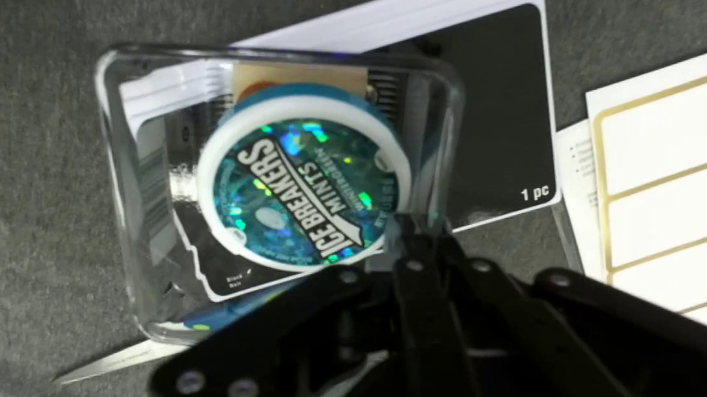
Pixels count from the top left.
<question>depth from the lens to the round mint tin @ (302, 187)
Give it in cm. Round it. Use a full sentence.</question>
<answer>The range from the camera to the round mint tin @ (302, 187) is 17 cm.</answer>
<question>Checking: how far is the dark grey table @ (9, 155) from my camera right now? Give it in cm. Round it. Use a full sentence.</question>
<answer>Seen from the camera, the dark grey table @ (9, 155) lies at a depth of 22 cm.</answer>
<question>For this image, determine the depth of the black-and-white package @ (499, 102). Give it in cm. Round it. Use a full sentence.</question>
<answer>The black-and-white package @ (499, 102) is at a depth of 24 cm.</answer>
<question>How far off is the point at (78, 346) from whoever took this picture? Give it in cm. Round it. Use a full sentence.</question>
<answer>From the look of it, the point at (78, 346) is 27 cm from the camera.</answer>
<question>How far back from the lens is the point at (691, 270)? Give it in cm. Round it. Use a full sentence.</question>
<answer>The z-distance from the camera to the point at (691, 270) is 31 cm.</answer>
